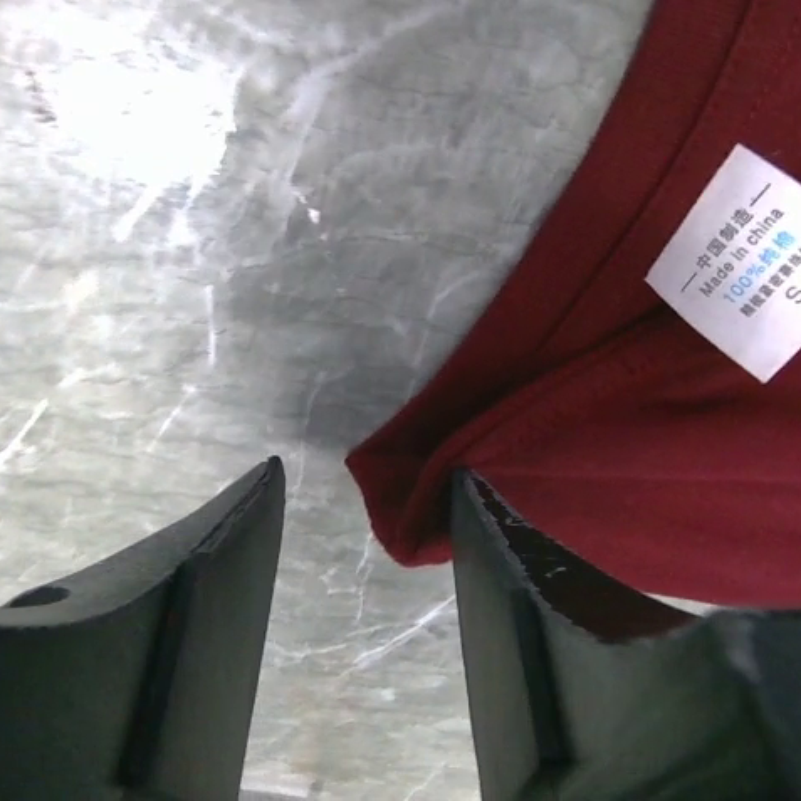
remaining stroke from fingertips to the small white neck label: 1.4cm
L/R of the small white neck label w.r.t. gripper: right
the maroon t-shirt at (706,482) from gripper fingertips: 8.7cm
